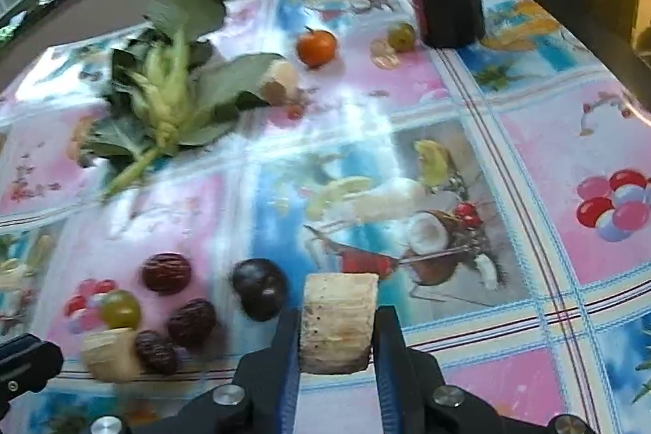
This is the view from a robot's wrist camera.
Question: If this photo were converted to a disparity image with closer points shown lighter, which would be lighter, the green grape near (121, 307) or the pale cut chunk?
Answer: the pale cut chunk

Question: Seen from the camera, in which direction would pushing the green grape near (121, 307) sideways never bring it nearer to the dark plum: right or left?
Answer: left

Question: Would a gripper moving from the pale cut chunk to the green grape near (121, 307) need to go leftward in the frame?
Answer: yes

